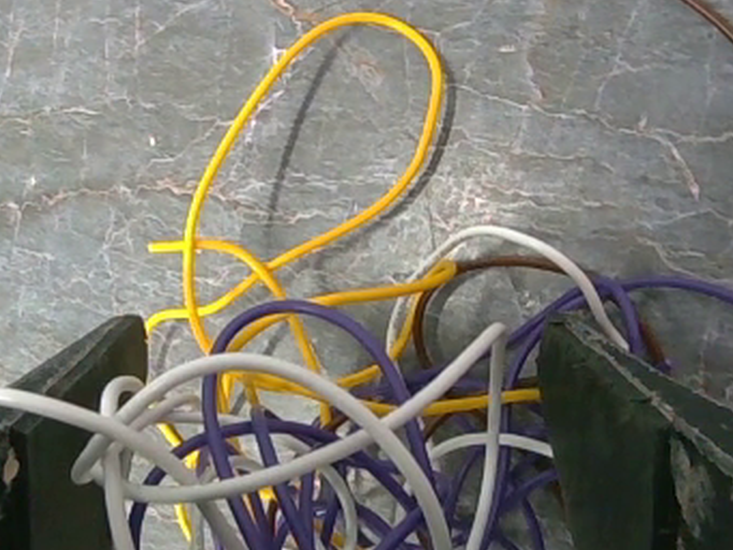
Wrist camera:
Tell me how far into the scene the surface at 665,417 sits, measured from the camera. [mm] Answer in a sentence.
The camera is separated from the surface at 665,417 by 99 mm.
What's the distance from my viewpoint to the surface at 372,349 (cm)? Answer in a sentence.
Seen from the camera, the surface at 372,349 lies at a depth of 16.4 cm.
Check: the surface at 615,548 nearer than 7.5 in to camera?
Yes.
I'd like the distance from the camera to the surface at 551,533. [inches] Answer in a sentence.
From the lens, the surface at 551,533 is about 6.4 in away.
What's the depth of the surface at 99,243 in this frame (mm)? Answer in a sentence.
The distance between the lens and the surface at 99,243 is 205 mm.
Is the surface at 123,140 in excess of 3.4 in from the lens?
Yes.
